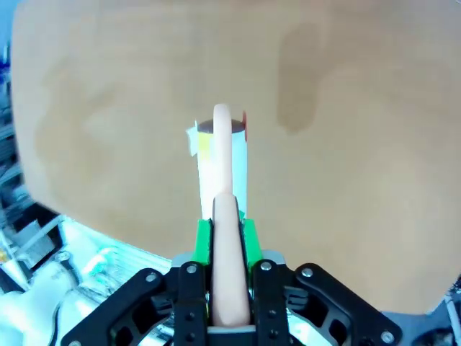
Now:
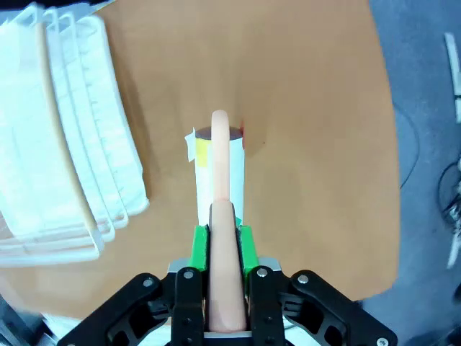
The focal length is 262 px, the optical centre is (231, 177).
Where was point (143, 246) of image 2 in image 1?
[272, 212]
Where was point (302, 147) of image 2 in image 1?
[450, 189]
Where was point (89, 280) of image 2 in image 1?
[173, 221]
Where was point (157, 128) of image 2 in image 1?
[359, 114]
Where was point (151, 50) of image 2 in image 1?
[388, 42]
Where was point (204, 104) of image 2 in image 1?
[410, 118]
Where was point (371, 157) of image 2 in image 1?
out of view
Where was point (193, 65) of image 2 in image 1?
[417, 80]
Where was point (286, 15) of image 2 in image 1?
out of view
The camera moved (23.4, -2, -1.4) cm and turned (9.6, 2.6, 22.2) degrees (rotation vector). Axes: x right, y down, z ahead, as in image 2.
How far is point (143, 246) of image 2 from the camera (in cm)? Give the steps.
In image 1: (272, 212)
Lens distortion: too large to triangulate
Depth by eye ~ 43.3 cm
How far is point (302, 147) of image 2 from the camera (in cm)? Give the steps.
In image 1: (450, 189)
Lens distortion: too large to triangulate
Depth by eye ~ 34.7 cm
